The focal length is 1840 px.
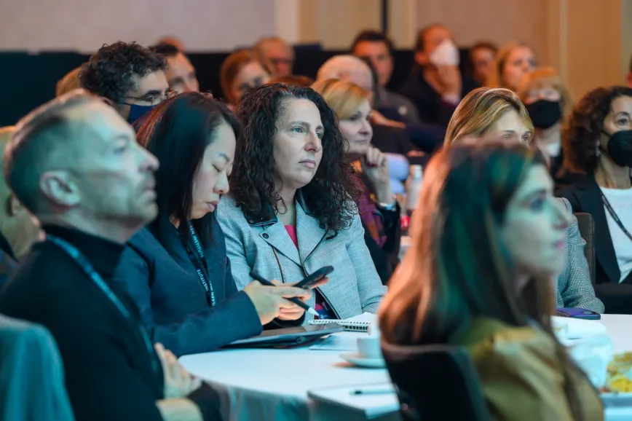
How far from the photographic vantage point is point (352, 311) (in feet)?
18.9

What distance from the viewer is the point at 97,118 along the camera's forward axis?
10.9 feet

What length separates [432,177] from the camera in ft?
10.2

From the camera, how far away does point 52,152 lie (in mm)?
3242

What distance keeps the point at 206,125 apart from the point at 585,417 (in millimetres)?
1821

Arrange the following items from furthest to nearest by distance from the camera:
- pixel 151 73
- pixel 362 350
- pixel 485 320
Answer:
pixel 151 73 → pixel 362 350 → pixel 485 320

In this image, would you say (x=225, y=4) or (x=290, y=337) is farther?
(x=225, y=4)

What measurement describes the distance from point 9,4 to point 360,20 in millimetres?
3482

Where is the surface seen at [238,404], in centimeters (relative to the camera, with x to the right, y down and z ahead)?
(-16, 40, 384)

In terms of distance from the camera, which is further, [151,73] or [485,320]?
[151,73]

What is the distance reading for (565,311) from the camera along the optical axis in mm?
5287

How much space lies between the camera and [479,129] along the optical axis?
612cm

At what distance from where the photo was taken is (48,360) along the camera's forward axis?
301 cm

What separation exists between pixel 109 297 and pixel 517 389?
82 centimetres

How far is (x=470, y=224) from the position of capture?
296 cm

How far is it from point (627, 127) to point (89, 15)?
8723 millimetres

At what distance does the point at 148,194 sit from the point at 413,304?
0.61 m

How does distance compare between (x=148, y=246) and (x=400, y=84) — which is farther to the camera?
(x=400, y=84)

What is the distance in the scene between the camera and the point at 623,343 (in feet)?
15.0

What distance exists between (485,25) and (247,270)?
40.4ft

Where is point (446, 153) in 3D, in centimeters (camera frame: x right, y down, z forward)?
(22, -10, 312)

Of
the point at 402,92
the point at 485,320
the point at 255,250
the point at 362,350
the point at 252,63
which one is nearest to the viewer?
the point at 485,320

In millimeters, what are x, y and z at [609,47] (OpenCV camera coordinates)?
(2356, -1305, 14784)
